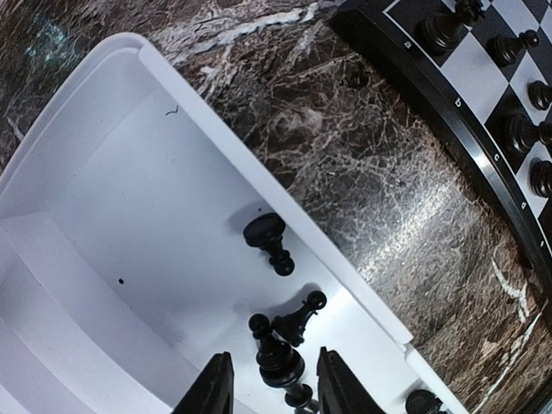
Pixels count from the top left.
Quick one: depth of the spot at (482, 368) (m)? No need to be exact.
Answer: 0.14 meters.
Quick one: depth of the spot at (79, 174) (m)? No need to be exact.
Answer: 0.11 meters.
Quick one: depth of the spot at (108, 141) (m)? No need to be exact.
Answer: 0.11 meters.
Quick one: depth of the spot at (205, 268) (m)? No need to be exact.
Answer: 0.12 meters.
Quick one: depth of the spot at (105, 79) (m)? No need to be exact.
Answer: 0.07 meters.
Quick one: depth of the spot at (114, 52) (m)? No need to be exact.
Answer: 0.07 meters.
